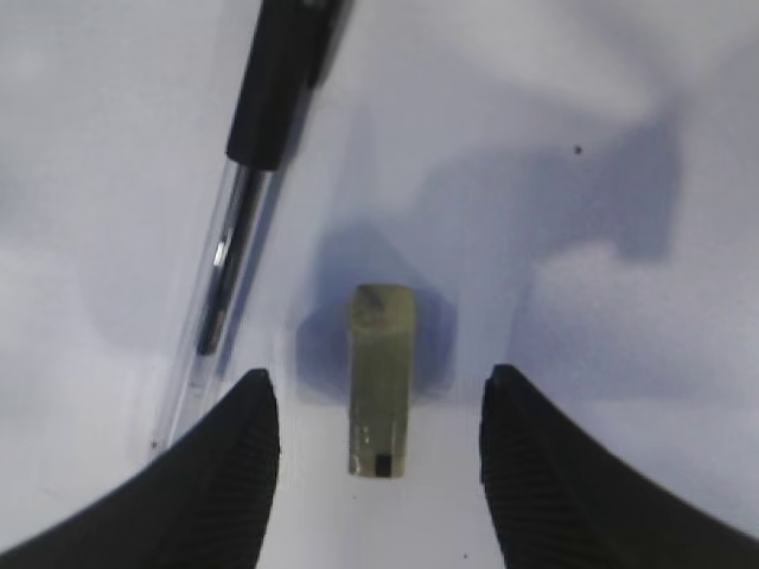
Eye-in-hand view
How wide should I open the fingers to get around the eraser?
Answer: 1.1 cm.
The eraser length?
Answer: 3.8 cm.
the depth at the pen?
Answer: 11.7 cm.
